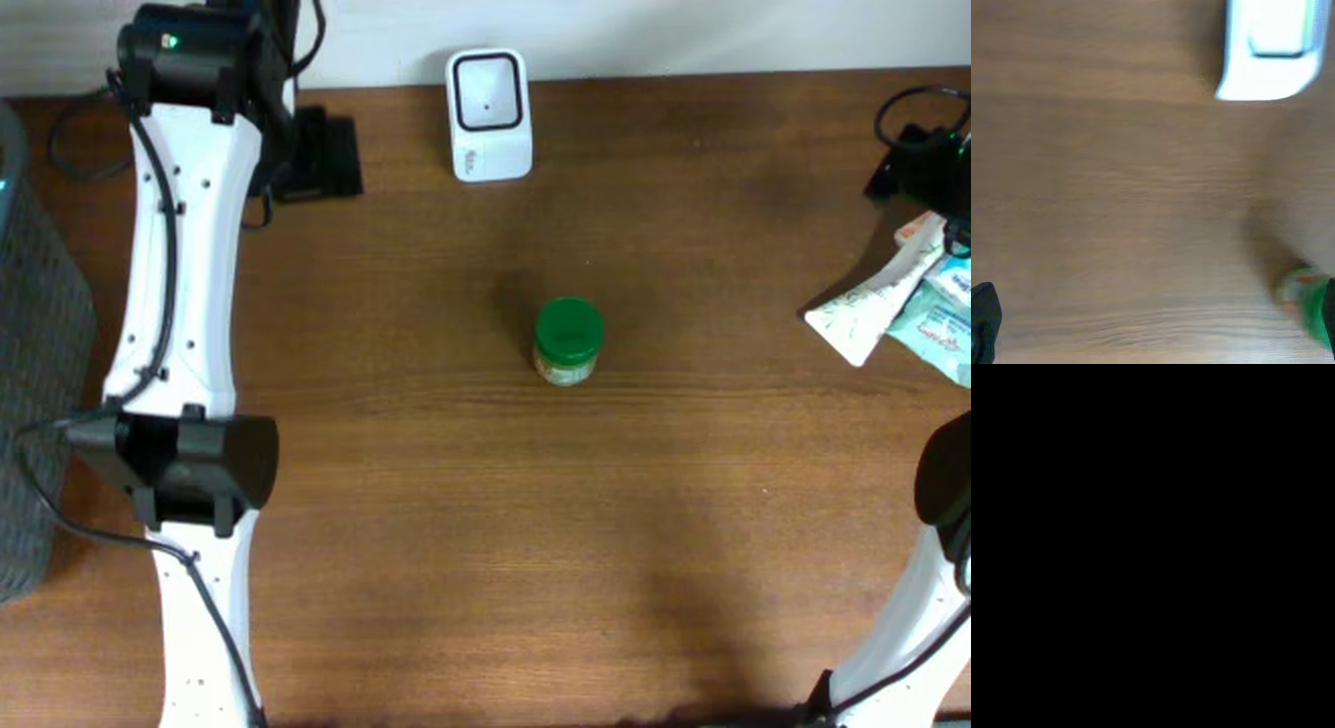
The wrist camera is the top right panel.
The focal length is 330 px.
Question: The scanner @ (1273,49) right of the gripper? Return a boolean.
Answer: true

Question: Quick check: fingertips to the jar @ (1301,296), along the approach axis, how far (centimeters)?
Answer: Still 17.5 centimeters.

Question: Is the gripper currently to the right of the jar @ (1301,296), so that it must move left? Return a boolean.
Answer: false

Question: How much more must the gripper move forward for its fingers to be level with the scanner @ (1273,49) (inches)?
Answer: The scanner @ (1273,49): 10.9 inches.

